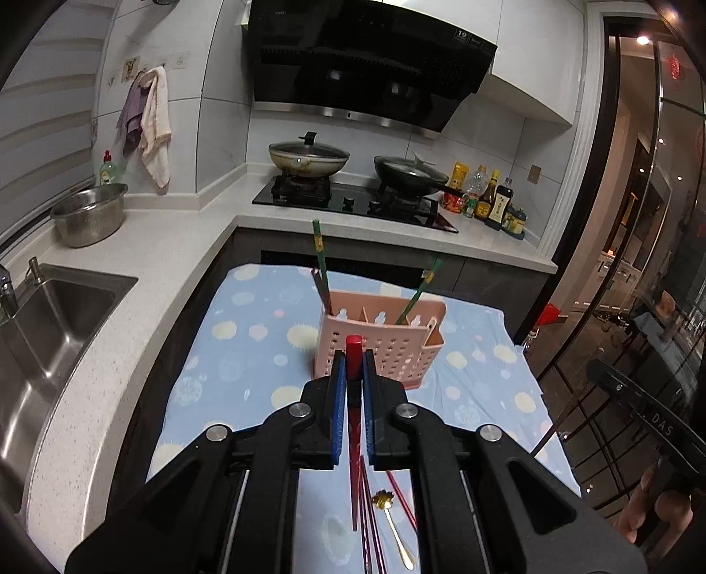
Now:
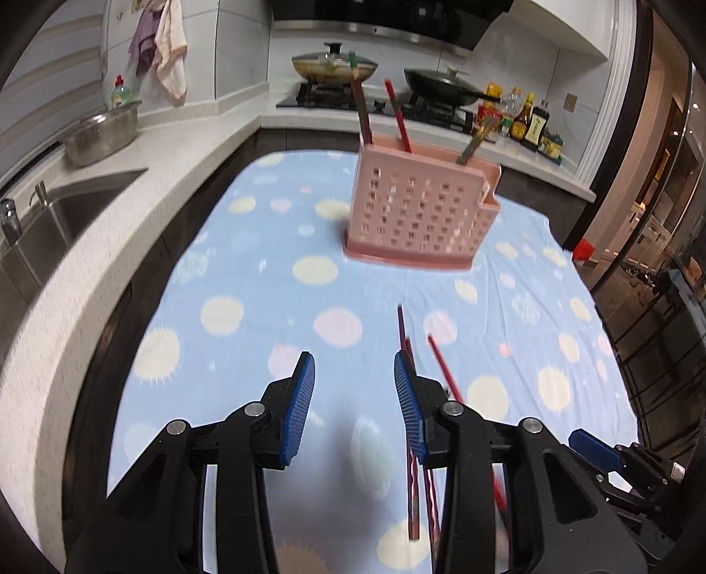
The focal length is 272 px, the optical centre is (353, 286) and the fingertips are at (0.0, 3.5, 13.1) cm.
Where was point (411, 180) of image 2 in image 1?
[364, 338]
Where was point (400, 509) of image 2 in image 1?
[358, 570]
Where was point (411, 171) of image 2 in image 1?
[364, 332]
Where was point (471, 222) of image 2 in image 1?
[416, 359]
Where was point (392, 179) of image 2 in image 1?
[348, 338]
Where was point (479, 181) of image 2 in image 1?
[422, 332]
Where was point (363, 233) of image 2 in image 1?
[326, 372]
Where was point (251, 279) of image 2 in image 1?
[238, 406]
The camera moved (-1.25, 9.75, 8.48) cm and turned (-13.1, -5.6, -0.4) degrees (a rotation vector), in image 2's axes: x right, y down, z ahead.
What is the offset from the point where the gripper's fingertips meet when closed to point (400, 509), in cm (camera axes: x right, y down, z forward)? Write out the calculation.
Same point in image 1: (358, 570)
Lens distortion: too large to triangulate
Estimated depth ≈ 15.9 cm
Right of the camera ≈ 3.7 cm
Down from the camera ≈ 17.6 cm
From the fingertips = (right, down, depth) - fingertips = (3.7, 17.6, 15.9) - (0.0, 3.5, 13.1) = (3.7, 14.1, 2.8) cm
Would closing now pinch that exact spot? no
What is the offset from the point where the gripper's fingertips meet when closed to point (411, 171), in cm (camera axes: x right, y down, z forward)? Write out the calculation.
Same point in image 1: (364, 332)
Lens distortion: too large to triangulate
Estimated depth ≈ 25.6 cm
Right of the camera ≈ 5.9 cm
Down from the camera ≈ -11.7 cm
From the fingertips = (right, down, depth) - fingertips = (5.9, -11.7, 25.6) - (0.0, 3.5, 13.1) = (5.9, -15.2, 12.5) cm
Would closing now pinch that exact spot? no
